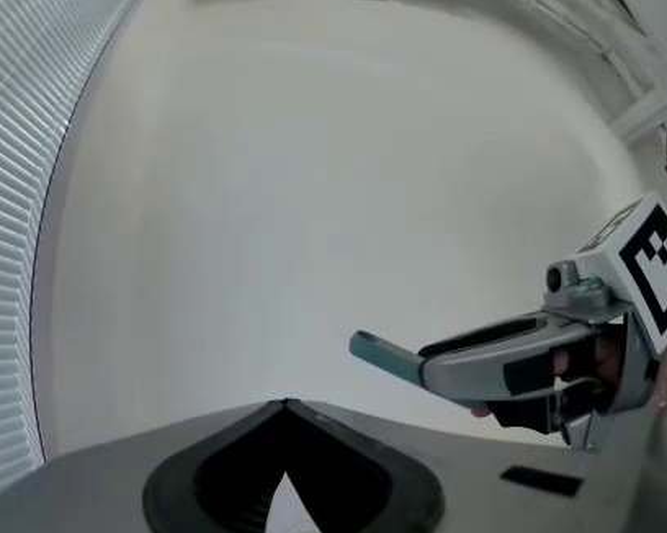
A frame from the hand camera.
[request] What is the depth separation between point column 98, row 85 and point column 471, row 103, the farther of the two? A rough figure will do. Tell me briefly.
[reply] Roughly 0.51 metres.
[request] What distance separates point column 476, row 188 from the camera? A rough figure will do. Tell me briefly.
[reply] 0.72 metres, roughly.
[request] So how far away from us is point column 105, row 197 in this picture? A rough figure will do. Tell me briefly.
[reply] Close to 0.37 metres.
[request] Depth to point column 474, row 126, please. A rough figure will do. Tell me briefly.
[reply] It's roughly 0.80 metres from the lens.
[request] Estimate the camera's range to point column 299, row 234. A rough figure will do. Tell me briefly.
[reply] Close to 0.58 metres.
